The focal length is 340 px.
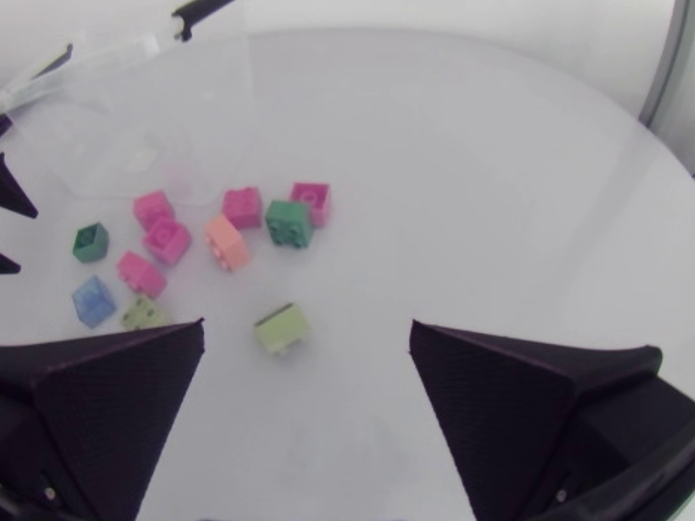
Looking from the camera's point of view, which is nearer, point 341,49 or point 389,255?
point 389,255

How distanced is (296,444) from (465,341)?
15.9 cm

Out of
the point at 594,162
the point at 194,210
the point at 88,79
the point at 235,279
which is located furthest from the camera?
the point at 594,162

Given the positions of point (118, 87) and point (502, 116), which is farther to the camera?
point (502, 116)

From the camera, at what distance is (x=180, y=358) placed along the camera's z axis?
81 millimetres

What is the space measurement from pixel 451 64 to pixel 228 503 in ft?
1.958

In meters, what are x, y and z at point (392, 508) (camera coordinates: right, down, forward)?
(0.031, 0.150, 0.164)

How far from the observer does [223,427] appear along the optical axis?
19.3 centimetres

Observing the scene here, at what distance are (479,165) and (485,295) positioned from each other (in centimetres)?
14.8

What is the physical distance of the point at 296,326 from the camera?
20.2 cm

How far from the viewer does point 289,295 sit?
0.248 meters

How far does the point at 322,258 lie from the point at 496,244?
0.146m

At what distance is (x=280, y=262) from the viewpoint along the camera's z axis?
0.866 ft

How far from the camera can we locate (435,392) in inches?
3.53

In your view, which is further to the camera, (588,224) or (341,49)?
(341,49)

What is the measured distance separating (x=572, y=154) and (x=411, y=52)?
0.310 m

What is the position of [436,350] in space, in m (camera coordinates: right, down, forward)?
(0.025, 0.025, 0.090)

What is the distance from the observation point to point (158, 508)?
156 millimetres

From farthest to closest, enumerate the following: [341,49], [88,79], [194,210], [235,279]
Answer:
[341,49], [194,210], [235,279], [88,79]

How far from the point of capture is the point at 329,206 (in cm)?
29.4

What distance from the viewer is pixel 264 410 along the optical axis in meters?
0.201

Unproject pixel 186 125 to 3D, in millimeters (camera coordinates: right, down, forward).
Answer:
(-125, -106, 230)

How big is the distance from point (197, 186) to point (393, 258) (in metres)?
0.186
